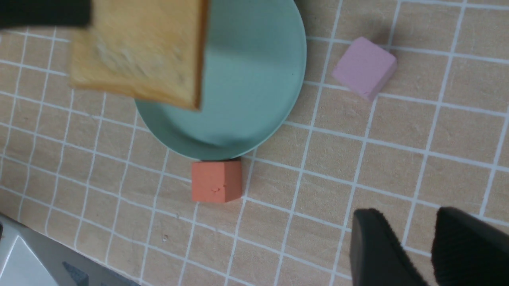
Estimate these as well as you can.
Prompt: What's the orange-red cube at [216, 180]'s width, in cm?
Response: 4.8

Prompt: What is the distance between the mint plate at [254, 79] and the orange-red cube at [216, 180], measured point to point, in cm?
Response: 10.3

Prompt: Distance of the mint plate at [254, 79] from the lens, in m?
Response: 0.342

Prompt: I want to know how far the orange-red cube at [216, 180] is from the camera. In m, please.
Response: 0.319

